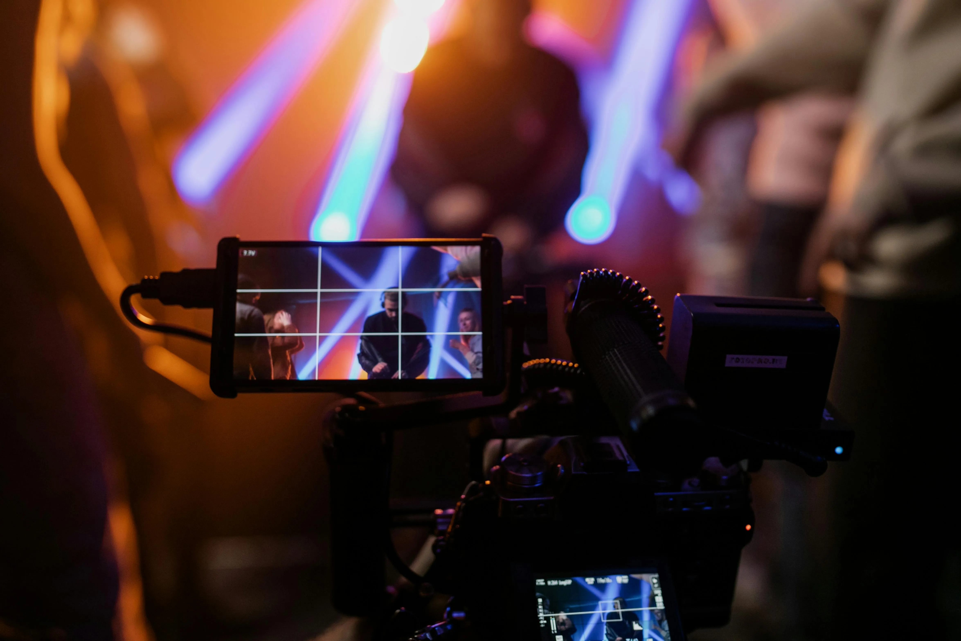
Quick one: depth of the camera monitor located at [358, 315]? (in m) The camera is 0.32 meters from the camera monitor located at [358, 315].
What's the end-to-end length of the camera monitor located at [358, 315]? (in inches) I'd say 6 inches.
